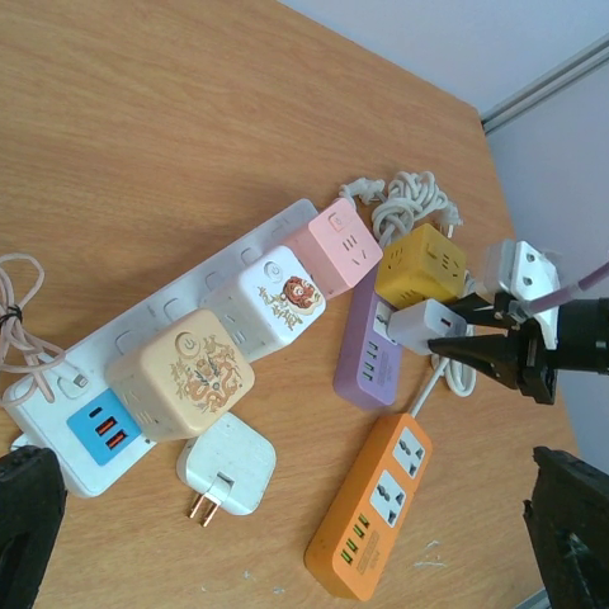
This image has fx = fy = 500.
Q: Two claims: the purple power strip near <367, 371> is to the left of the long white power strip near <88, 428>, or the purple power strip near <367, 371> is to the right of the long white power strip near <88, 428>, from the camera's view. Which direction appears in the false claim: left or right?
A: Left
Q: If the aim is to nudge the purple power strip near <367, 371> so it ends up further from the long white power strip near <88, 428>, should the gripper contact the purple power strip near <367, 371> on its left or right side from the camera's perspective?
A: Left
